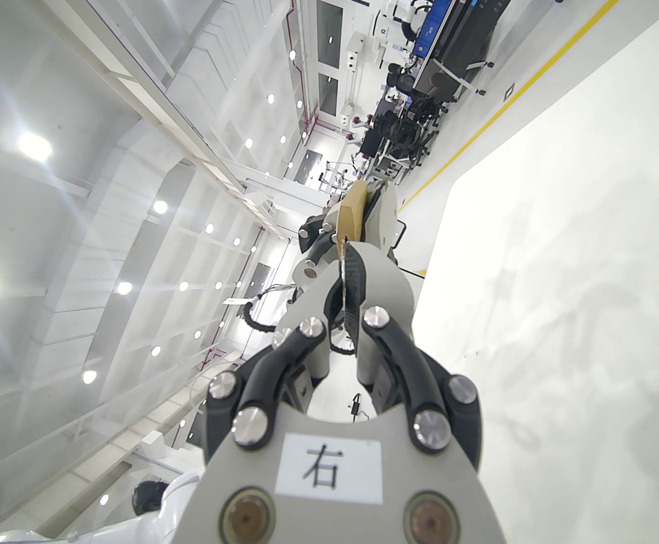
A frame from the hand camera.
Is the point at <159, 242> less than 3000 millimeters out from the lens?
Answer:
No
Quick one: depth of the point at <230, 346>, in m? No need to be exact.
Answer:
The depth is 7.68 meters.
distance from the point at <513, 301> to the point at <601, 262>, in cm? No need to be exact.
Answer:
Close to 11 centimeters.
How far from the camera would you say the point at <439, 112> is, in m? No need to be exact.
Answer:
Estimated at 4.68 meters.
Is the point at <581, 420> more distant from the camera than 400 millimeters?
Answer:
No
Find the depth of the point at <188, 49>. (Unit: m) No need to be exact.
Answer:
The camera is 3.67 meters from the point at <188, 49>.
